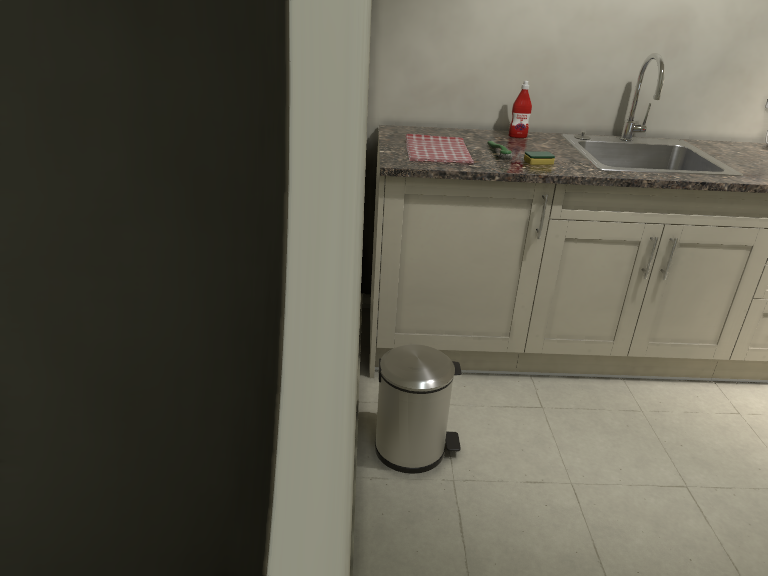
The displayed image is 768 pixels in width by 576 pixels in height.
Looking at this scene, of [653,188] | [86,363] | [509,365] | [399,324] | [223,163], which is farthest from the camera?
[509,365]

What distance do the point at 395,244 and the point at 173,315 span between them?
1949mm

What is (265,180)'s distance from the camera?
2.071ft

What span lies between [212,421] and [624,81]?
2606mm

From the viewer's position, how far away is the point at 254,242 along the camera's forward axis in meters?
0.581

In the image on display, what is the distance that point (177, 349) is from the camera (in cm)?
34.8

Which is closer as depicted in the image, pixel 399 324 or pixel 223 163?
pixel 223 163

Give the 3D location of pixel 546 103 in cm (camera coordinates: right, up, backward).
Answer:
(69.1, 78.5, -262.0)

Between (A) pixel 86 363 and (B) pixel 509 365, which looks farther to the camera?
(B) pixel 509 365

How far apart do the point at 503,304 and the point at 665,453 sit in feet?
2.598

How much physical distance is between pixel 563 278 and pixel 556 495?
31.47 inches

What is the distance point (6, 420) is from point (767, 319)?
9.211 ft

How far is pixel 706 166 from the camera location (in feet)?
7.885

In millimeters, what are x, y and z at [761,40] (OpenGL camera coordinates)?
(1540, 1010, -2514)

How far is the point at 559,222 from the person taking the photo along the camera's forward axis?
224.1 centimetres

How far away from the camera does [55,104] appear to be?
7.95 inches

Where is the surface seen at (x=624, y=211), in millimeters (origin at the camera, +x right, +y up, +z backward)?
(872, 277, -2233)

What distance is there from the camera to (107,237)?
0.247 metres

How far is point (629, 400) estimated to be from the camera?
8.235 ft

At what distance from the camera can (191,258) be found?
36.9 centimetres

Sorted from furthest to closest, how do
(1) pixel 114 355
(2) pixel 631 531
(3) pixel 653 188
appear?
(3) pixel 653 188
(2) pixel 631 531
(1) pixel 114 355

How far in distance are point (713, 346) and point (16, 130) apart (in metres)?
2.753

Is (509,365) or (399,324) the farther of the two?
(509,365)
